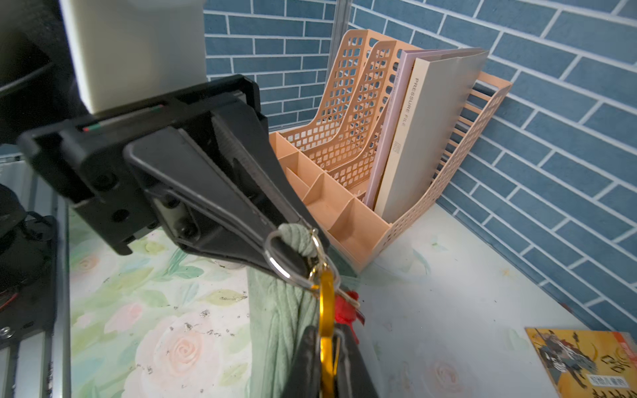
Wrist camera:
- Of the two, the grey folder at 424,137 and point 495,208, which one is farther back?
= point 495,208
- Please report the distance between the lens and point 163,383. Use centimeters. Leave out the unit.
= 27.5
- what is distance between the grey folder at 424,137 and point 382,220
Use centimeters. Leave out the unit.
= 13.9
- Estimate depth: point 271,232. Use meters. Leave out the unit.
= 0.092
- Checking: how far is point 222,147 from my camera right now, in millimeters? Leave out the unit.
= 112
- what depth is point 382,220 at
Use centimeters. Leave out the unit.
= 37.7
